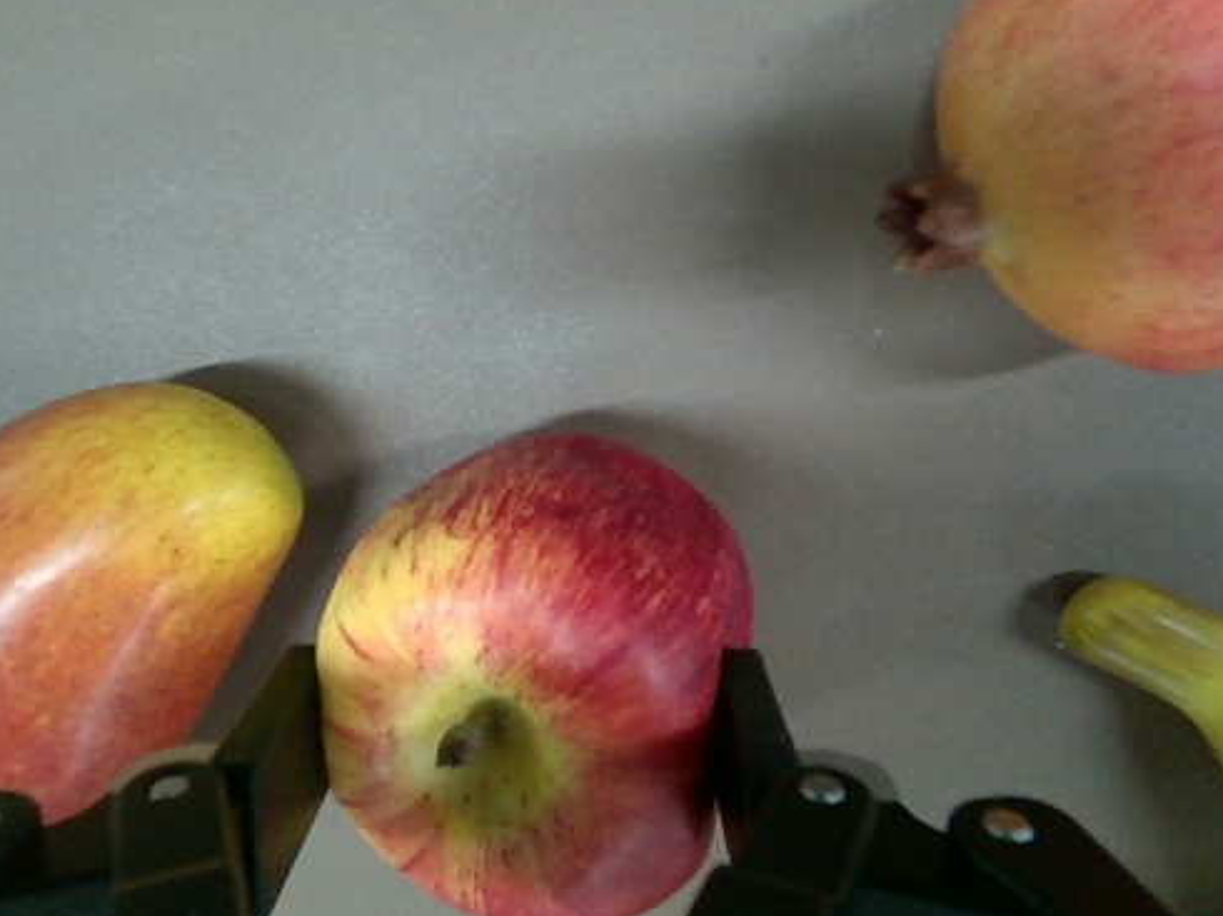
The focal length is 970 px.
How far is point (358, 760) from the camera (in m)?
0.138
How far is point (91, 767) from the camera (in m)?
0.161
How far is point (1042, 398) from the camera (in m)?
0.184
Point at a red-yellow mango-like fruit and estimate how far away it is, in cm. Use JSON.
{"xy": [26, 612], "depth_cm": 15.3}
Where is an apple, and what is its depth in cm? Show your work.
Location: (525, 712)
Edges: (319, 635), (713, 715)
Size in the image = sqrt((713 - 319)^2 + (715 - 635)^2) = 402 px
Real size ≈ 5.9 cm
Distance = focal length * real size / size in the image = 970 * 5.9 / 402 = 14.2 cm
